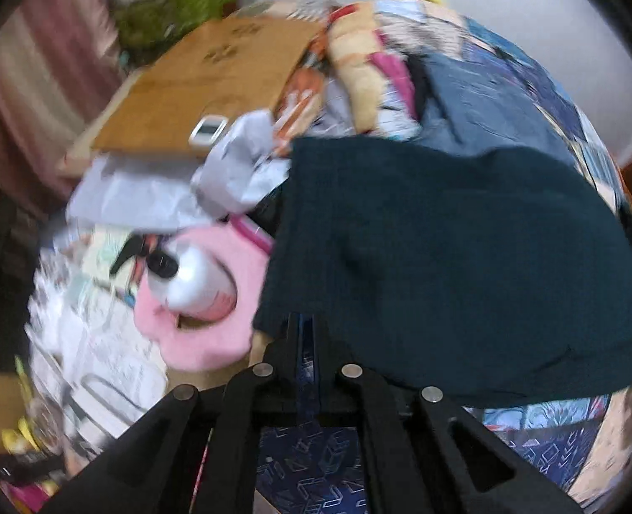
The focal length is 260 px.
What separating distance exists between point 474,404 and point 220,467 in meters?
0.14

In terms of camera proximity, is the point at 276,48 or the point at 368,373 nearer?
the point at 368,373

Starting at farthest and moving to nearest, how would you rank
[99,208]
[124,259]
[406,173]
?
[99,208]
[406,173]
[124,259]

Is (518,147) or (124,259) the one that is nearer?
(124,259)

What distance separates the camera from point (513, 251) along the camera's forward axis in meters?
0.14

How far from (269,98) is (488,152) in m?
0.30

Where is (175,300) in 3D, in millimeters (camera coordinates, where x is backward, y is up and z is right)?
(-207, -40, -128)

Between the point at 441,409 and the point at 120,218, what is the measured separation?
465 mm

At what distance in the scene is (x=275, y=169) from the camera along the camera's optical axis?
306mm

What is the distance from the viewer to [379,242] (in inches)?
6.40

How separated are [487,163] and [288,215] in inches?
7.07

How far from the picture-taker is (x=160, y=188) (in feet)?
1.15

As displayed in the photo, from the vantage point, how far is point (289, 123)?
354 millimetres

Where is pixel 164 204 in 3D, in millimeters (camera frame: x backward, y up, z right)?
(-343, 82, -235)

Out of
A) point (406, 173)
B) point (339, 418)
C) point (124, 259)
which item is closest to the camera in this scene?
point (339, 418)

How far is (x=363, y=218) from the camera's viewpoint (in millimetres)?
171

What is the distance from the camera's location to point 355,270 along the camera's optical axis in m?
0.16

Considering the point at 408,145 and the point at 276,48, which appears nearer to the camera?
the point at 408,145

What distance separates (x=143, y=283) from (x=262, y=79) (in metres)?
0.35

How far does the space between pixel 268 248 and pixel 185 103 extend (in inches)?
10.71

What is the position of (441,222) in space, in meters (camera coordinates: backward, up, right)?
(-0.162, 0.024, 0.087)

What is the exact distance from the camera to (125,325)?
0.30 meters

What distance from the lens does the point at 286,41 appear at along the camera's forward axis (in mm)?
387
